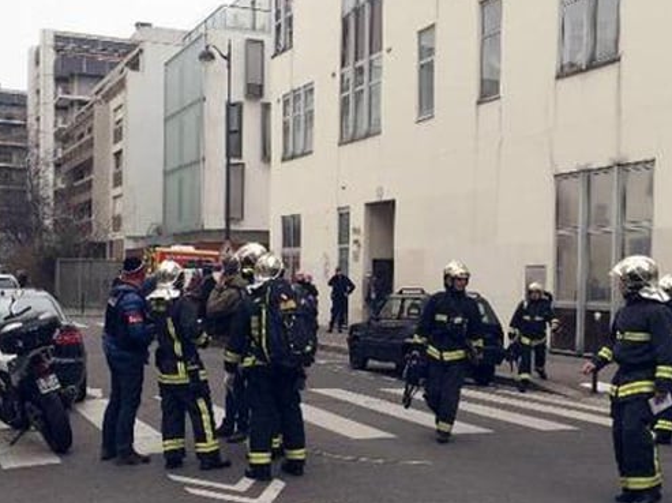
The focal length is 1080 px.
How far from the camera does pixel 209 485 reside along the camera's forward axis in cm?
793

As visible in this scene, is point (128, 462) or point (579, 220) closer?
point (128, 462)

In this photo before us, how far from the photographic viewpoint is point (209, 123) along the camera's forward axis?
5144cm

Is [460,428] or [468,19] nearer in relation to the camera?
[460,428]

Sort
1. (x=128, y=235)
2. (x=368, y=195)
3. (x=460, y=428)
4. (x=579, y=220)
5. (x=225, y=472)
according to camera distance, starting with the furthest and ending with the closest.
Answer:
(x=128, y=235) > (x=368, y=195) > (x=579, y=220) > (x=460, y=428) > (x=225, y=472)

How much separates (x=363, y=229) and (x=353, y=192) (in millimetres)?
1254

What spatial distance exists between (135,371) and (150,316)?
562 millimetres

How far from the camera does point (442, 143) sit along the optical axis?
2572cm

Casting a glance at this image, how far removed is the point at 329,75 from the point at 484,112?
9966mm

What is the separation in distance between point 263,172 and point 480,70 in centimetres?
2666

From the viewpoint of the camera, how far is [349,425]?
1118 centimetres

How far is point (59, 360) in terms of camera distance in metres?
11.9

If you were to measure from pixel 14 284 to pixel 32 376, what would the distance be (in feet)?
40.5

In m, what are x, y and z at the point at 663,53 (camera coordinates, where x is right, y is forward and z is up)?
(5.60, 18.24, 3.39)

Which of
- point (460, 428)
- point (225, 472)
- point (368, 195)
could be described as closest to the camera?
point (225, 472)

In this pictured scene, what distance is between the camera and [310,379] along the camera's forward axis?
16.5 meters

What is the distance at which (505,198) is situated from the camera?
22956 mm

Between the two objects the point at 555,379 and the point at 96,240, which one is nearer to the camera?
the point at 555,379

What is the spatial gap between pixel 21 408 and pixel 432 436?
3862 millimetres

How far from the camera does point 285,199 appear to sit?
3656cm

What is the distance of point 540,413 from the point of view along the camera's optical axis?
1271 centimetres

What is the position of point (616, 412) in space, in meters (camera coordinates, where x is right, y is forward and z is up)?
(2.00, 7.61, -1.15)

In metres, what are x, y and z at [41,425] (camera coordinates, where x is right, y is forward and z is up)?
(-2.55, 9.40, -1.51)
